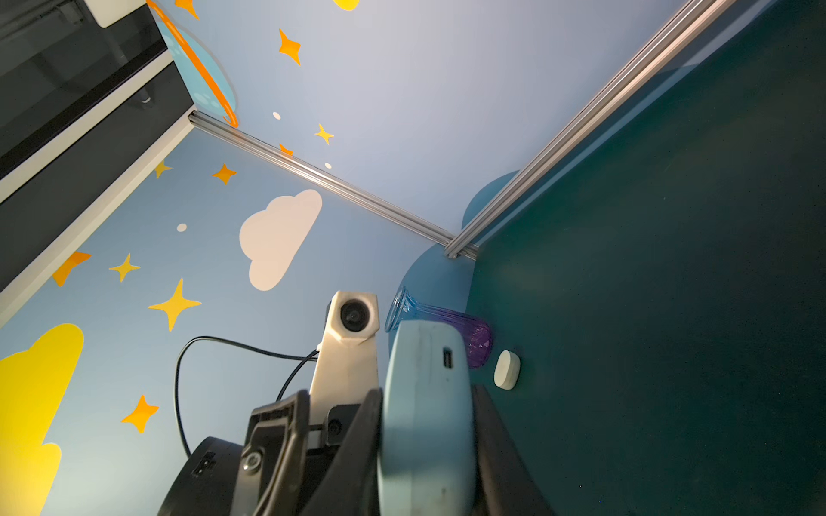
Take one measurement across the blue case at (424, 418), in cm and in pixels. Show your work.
Physical span ≈ 2.4 cm
Edges: (382, 418), (472, 418)
Span in the image = 472 - 382 = 90 px
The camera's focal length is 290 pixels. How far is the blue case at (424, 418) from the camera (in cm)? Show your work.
Depth = focal length × physical span / span in the image = 290 × 2.4 / 90 = 7.7 cm
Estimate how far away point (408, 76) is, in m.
0.574
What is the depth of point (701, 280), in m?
0.290
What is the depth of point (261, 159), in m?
0.882
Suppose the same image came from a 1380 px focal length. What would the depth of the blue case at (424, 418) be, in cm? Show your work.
Depth = focal length × physical span / span in the image = 1380 × 2.4 / 90 = 36.8 cm
